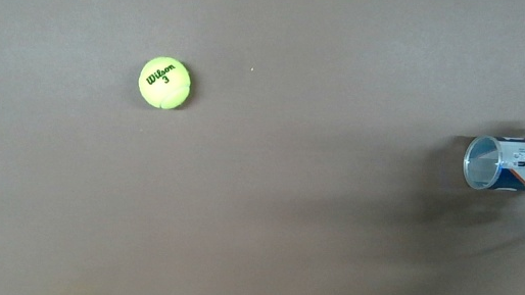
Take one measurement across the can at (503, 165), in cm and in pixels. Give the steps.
Physical size ≈ 7.1 cm
Opposite edges: (503, 189), (504, 137)
Size in pixels = √((504 − 503)² + (189 − 137)²) = 52 px
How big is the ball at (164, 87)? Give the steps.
Physical size ≈ 6.6 cm
Opposite edges: (164, 57), (164, 108)
Size in pixels = 108 − 57 = 51 px
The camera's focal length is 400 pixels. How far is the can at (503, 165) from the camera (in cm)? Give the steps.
Depth = focal length × physical size ÷ size in pixels = 400 × 7.1 ÷ 52 = 54.6 cm
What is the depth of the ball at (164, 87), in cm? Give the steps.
Depth = focal length × physical size ÷ size in pixels = 400 × 6.6 ÷ 51 = 51.8 cm
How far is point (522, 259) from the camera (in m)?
0.625
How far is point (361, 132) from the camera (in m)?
0.585
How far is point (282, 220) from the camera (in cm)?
61.9
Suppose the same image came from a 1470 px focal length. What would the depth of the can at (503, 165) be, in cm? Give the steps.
Depth = focal length × physical size ÷ size in pixels = 1470 × 7.1 ÷ 52 = 200.7 cm
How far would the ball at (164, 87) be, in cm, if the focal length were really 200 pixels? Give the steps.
Depth = focal length × physical size ÷ size in pixels = 200 × 6.6 ÷ 51 = 25.9 cm
